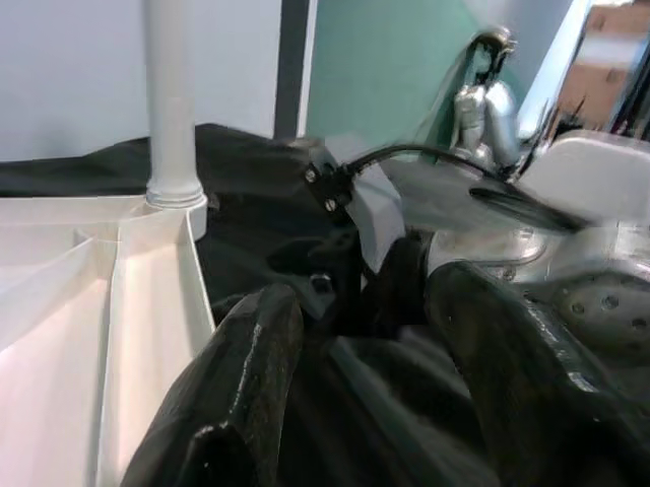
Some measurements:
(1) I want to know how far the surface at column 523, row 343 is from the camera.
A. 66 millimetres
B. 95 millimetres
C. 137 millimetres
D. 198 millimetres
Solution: A
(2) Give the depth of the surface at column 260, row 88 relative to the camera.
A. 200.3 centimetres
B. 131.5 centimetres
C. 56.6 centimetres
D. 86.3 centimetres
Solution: D
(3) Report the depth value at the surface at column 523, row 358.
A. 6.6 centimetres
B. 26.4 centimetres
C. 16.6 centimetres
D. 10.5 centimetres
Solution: A
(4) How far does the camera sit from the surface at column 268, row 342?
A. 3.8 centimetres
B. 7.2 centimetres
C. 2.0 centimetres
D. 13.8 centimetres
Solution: B
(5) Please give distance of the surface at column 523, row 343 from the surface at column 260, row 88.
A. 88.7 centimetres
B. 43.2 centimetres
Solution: A
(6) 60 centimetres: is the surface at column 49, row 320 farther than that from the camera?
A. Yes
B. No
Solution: B
